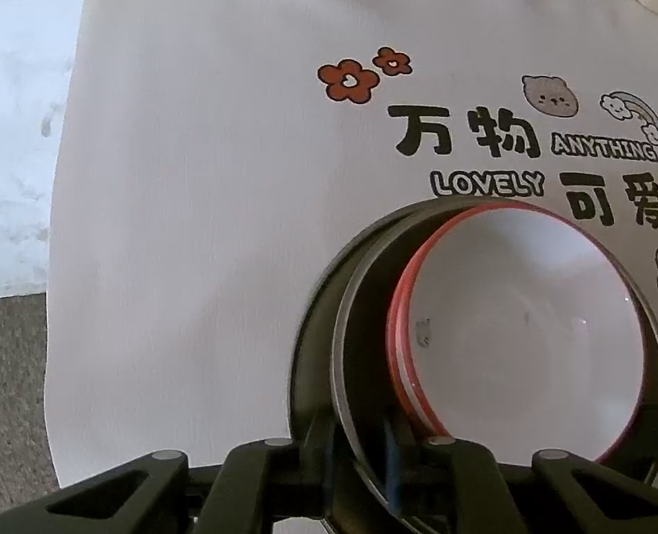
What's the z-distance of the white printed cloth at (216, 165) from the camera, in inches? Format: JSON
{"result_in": 9.7}
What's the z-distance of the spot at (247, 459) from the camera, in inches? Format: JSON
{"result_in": 3.7}
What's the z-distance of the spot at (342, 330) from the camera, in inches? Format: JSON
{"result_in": 6.0}
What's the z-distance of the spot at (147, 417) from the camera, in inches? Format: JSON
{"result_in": 7.8}
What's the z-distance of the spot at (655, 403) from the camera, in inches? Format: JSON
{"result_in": 6.1}
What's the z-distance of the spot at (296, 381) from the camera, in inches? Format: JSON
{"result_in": 6.7}
